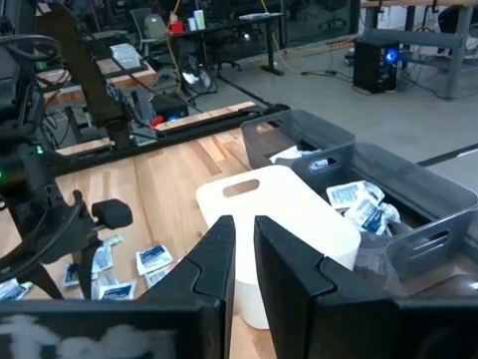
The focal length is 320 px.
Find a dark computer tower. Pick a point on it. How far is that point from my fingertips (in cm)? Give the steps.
Where the fingertips would meet: at (252, 234), depth ≈ 10.9 cm
Dark computer tower: at (375, 51), depth ≈ 298.7 cm
Forward = object depth - fingertip depth = 298.7 - 10.9 = 287.8 cm
Right of the fingertips ≈ 143.4 cm
Down from the fingertips ≈ -120.7 cm
Distance = √(forward² + right² + down²) = √(287.8² + 143.4² + (-120.7)²) = 343.5 cm
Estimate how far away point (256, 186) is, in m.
0.476
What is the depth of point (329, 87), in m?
3.552
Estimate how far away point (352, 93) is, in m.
3.256
